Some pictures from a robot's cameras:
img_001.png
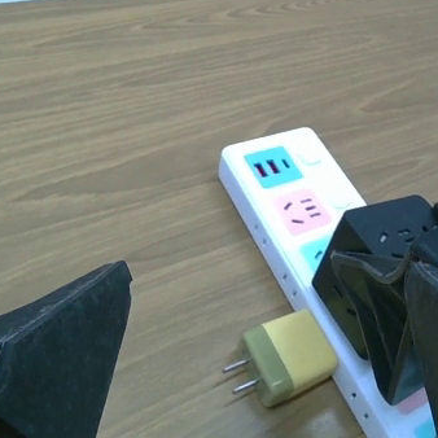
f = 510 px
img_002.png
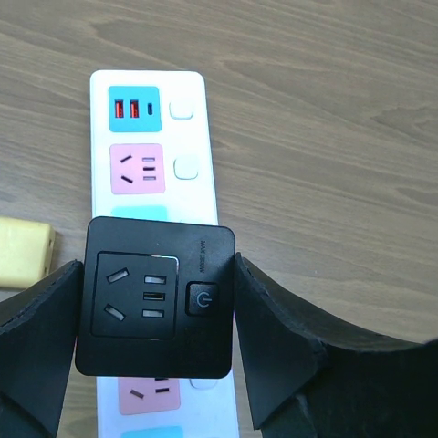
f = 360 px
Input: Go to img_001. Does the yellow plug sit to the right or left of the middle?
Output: right
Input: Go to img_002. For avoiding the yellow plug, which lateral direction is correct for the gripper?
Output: right
